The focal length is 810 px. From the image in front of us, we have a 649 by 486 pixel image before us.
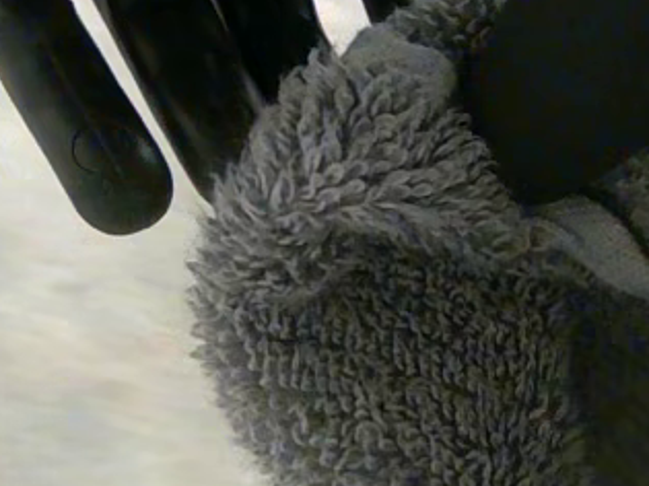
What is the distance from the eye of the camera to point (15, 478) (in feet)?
1.847

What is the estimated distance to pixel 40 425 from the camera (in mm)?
576

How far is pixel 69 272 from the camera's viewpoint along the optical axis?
0.609m

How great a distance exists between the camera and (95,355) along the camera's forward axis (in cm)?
59.8

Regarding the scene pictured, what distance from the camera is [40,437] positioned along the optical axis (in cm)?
57.4

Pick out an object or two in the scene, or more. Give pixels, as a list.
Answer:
- grey towel (476, 419)

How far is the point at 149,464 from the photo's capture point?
588mm
